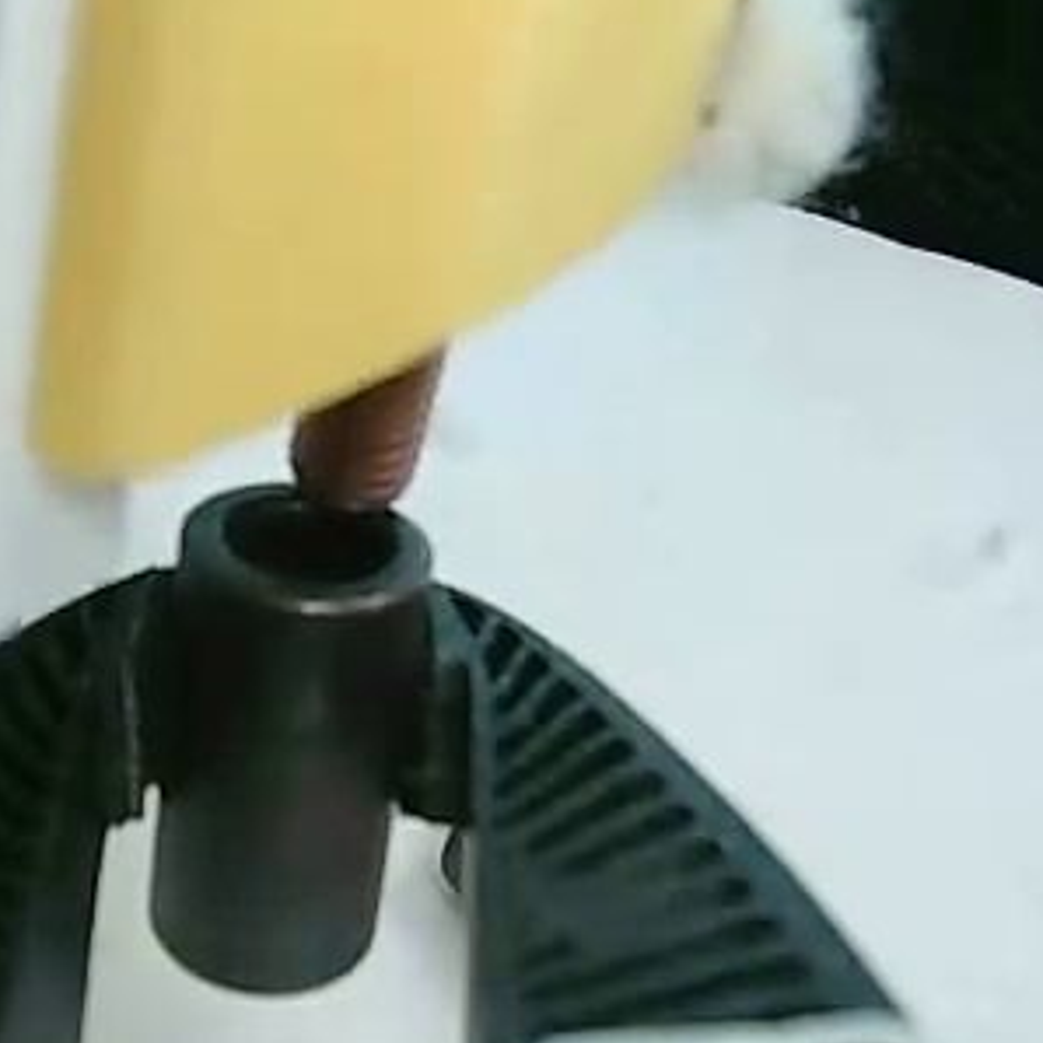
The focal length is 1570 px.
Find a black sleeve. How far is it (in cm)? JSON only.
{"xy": [288, 726], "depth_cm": 11.6}
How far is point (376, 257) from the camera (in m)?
0.07
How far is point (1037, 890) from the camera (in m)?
0.26
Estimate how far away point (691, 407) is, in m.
0.38
